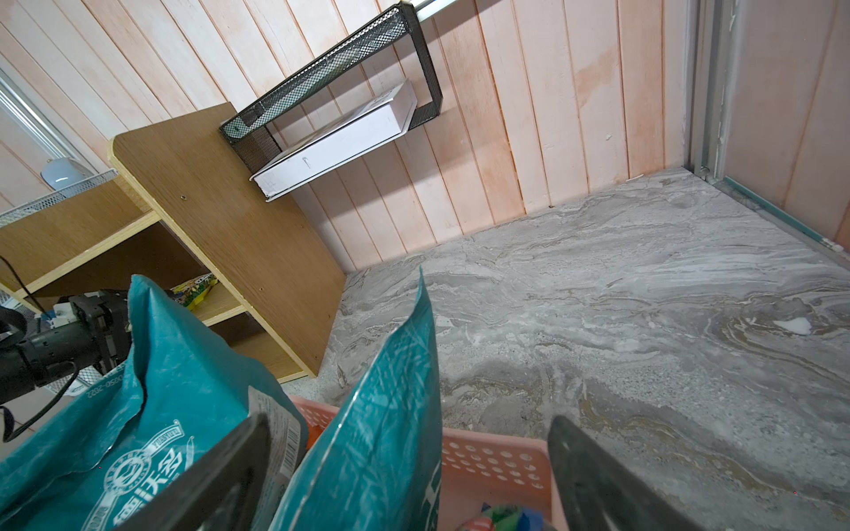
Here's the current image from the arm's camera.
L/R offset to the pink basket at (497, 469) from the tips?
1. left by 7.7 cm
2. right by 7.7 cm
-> 2. right by 7.7 cm
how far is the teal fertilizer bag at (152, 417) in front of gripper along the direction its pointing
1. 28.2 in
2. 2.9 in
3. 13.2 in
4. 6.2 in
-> 2. 2.9 in
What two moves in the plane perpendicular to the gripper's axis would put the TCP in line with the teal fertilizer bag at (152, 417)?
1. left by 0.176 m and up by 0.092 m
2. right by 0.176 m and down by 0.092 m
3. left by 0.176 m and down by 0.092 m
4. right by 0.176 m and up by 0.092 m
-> 3. left by 0.176 m and down by 0.092 m
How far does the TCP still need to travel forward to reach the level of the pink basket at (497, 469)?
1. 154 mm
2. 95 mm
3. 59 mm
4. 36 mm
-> 2. 95 mm
